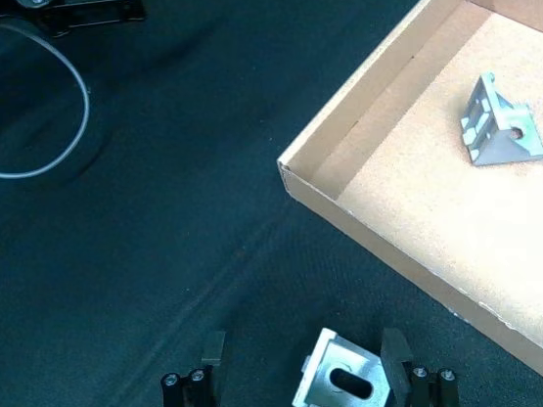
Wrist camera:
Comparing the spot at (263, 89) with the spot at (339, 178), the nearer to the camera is the spot at (339, 178).
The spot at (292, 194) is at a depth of 235 mm.
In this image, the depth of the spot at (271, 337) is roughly 210 mm.
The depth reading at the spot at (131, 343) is 219 mm.
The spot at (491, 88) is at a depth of 199 mm.
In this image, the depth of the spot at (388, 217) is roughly 224 mm.
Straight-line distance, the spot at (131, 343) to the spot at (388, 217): 165 mm.
